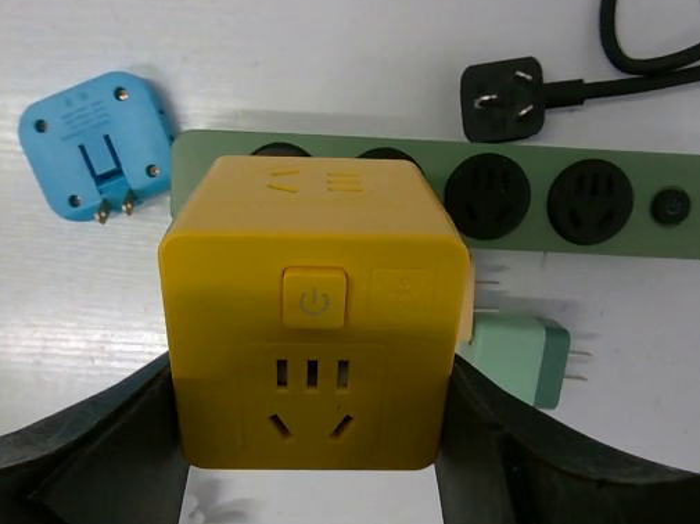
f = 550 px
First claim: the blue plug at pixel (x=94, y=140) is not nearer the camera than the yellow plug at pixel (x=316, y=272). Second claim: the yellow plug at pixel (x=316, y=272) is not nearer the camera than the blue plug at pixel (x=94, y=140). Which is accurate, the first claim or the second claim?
the first claim
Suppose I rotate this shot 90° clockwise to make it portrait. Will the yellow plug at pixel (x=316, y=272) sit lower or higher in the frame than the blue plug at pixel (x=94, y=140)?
lower
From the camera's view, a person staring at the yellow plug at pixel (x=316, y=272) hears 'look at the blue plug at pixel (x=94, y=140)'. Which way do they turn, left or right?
left
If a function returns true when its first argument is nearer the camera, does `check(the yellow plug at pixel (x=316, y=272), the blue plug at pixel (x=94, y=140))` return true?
yes
